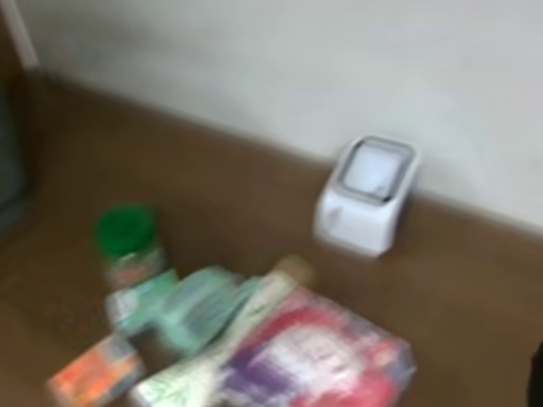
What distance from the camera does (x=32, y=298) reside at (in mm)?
634

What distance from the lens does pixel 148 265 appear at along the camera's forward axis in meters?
0.611

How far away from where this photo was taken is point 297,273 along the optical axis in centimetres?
58.2

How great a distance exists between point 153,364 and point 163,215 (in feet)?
0.752

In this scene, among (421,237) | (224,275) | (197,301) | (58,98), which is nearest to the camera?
(197,301)

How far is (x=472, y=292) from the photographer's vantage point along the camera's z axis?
0.608 m

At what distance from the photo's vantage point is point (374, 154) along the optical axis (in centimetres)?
66.4

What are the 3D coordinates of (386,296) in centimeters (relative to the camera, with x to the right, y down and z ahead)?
(12.7, 10.3, 60.8)

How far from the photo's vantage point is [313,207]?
2.381ft

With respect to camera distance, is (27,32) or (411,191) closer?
(411,191)

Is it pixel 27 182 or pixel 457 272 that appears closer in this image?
pixel 457 272

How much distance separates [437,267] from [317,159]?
25.2 cm

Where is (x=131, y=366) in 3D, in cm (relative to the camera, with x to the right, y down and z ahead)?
(-13.8, 16.0, 53.4)

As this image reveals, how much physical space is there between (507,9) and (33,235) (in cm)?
63.2

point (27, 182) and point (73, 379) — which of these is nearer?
point (73, 379)

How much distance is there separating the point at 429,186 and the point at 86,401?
0.487 m

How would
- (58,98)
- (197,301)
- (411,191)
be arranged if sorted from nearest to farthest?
(197,301) < (411,191) < (58,98)

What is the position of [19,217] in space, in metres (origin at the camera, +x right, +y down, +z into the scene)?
(-0.356, 0.020, 0.746)

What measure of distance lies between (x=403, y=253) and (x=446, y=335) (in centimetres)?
11.8

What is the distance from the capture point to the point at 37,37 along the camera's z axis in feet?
3.400

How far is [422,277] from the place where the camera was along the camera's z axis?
627mm

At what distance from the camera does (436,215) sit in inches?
27.59

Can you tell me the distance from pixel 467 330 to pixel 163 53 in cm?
60.8
